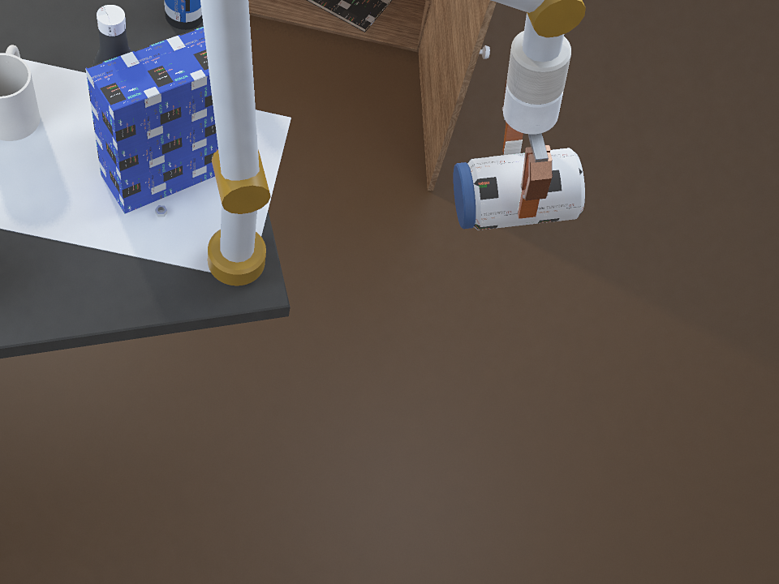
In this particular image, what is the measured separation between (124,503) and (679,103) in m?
1.763

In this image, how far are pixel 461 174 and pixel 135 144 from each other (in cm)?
38.6

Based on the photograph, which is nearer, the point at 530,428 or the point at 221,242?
the point at 221,242

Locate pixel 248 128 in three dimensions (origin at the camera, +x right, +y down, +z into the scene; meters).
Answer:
(-0.138, -0.161, 1.025)

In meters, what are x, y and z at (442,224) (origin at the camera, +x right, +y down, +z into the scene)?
(0.127, -0.162, 2.493)

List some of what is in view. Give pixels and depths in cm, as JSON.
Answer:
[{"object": "box", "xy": [154, 119], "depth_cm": 116.9}, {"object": "jar", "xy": [501, 191], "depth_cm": 126.0}]

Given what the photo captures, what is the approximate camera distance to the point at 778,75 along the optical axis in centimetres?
291.5

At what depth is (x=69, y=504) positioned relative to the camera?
2.033 metres

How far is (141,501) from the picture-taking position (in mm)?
2057

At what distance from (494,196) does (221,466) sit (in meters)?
1.083

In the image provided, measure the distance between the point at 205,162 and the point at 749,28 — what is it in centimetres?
219.1

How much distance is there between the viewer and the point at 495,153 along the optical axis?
8.605 feet

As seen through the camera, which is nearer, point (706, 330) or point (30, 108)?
point (30, 108)

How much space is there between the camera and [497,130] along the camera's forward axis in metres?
2.660

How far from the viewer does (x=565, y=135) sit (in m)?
2.687

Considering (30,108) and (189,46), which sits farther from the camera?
(30,108)

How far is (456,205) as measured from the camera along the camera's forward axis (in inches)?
52.39

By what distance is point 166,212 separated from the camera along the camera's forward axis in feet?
4.249
